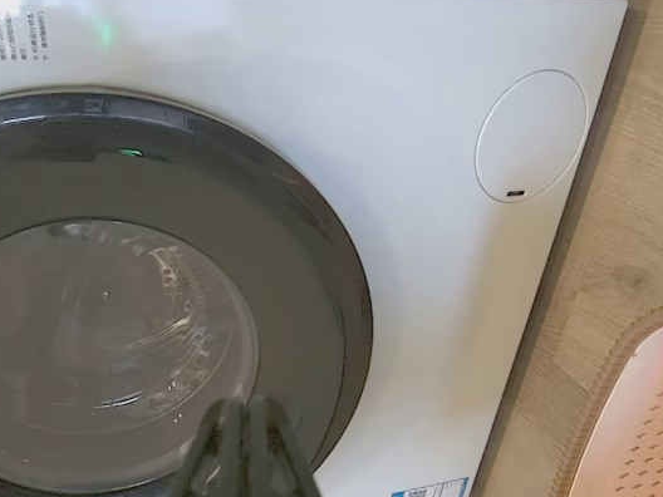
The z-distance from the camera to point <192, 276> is 21.0 in.
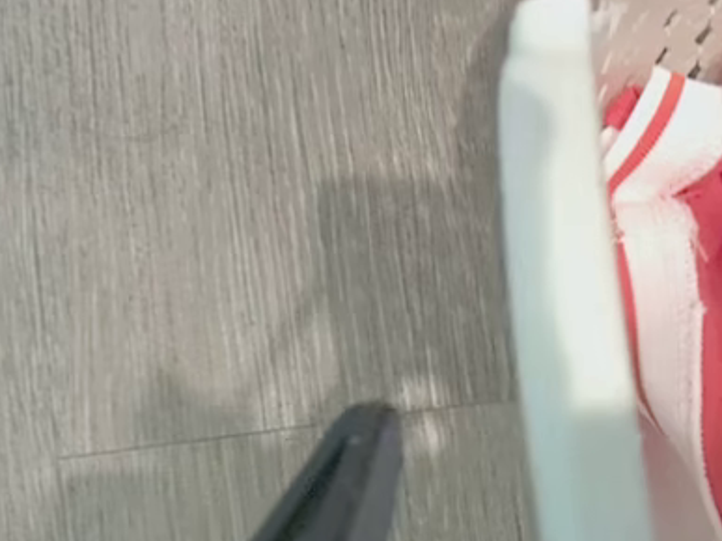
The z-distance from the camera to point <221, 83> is 10.3 in.
